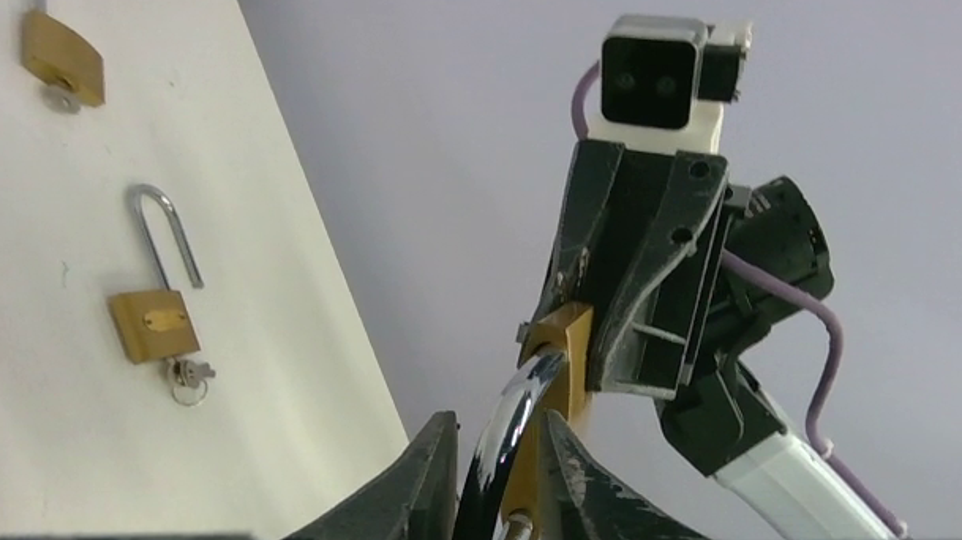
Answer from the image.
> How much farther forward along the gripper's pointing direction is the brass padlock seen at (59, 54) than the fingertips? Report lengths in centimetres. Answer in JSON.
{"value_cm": 30.6}
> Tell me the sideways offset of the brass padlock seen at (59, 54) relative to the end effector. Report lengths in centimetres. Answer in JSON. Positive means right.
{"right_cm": -27.7}
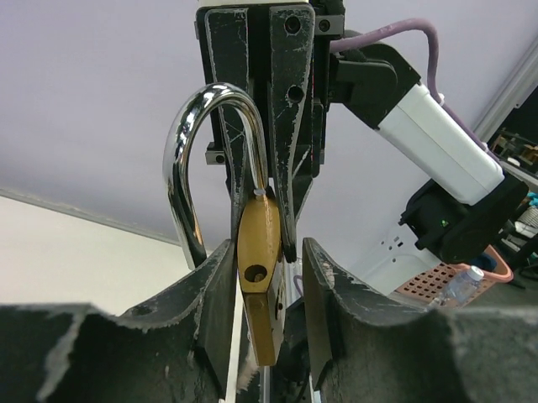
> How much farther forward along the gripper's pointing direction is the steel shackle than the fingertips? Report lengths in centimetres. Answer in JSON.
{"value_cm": 2.4}
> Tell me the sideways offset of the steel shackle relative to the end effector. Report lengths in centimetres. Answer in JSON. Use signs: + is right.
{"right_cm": -1.8}
